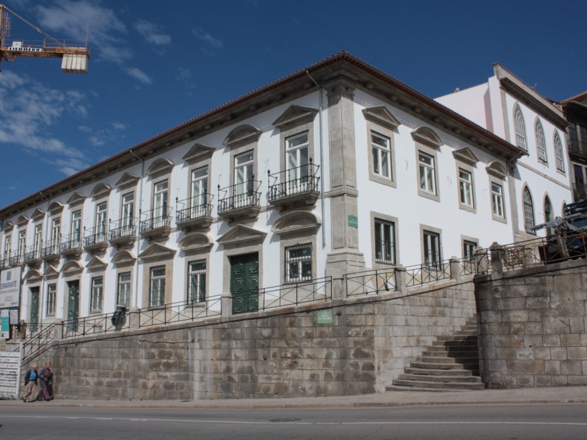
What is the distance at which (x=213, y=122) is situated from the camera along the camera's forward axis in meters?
22.7

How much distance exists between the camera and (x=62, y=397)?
21.9m

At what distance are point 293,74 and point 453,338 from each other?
9918mm

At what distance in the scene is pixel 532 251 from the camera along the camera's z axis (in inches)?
602

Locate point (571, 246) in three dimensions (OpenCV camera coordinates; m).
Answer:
(7.02, 0.68, 14.52)

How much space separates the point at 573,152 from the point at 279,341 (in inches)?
1012

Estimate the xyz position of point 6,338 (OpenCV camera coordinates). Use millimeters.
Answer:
(-16422, 6748, 31973)

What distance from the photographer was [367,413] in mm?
11863

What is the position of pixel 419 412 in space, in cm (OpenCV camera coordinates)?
(251, 384, 1136)

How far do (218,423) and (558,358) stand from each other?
8.13 m

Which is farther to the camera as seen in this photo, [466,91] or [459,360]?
[466,91]

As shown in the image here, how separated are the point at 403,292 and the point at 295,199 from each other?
195 inches

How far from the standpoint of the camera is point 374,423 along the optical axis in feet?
32.5

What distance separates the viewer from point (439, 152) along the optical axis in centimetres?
2301

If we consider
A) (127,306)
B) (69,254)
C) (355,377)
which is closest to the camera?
(355,377)

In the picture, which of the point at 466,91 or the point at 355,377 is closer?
the point at 355,377

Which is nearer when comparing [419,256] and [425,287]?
[425,287]

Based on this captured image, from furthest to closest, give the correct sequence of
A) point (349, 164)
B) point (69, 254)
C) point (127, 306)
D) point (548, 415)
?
point (69, 254) > point (127, 306) > point (349, 164) > point (548, 415)

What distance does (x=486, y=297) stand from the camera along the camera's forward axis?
14763mm

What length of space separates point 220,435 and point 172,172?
16.9m

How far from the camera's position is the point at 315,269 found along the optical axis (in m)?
18.2

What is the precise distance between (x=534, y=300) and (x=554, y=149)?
21.8 metres

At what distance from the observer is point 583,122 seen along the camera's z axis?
35.6 meters
